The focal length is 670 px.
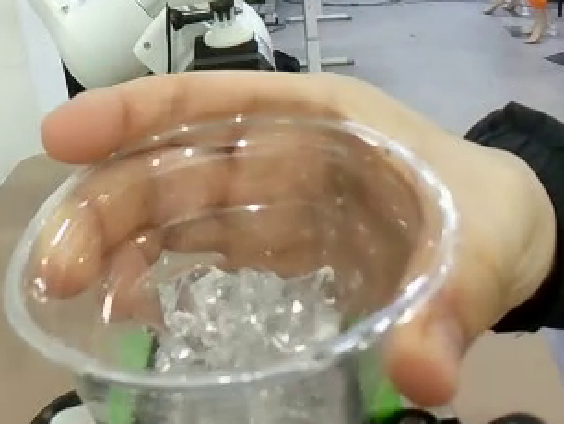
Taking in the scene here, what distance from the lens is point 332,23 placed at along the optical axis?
14.215ft

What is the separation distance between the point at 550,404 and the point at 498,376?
4.7 centimetres

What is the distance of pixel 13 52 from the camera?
1.598m

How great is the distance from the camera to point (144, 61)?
0.535 meters

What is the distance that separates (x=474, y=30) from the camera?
13.179 feet

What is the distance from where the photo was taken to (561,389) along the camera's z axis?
0.460 m

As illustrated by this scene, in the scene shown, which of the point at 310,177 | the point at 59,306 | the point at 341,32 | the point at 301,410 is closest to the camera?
the point at 301,410

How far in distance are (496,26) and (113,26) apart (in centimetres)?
398.2

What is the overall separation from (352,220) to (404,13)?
4.565m

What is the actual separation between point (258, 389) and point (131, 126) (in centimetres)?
7.4

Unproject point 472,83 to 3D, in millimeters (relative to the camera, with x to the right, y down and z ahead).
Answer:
(987, -636, 3240)

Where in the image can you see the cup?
[238, 297]

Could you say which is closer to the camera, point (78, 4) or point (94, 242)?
point (94, 242)

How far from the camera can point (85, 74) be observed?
0.591 meters

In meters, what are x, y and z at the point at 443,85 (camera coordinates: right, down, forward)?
(0.827, -0.624, 3.235)

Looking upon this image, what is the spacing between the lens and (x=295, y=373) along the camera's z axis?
9.2cm

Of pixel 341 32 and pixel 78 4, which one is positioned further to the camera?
pixel 341 32

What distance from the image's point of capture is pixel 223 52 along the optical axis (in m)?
0.493
